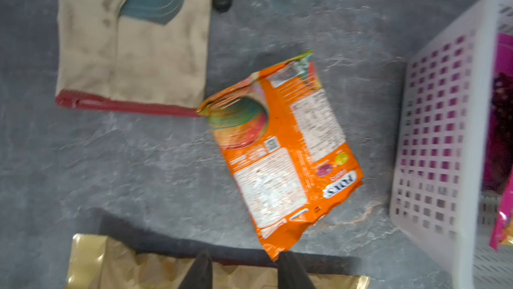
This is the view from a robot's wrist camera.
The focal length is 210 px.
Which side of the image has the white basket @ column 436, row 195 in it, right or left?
Right
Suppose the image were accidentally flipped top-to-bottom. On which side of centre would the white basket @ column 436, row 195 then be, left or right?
Right
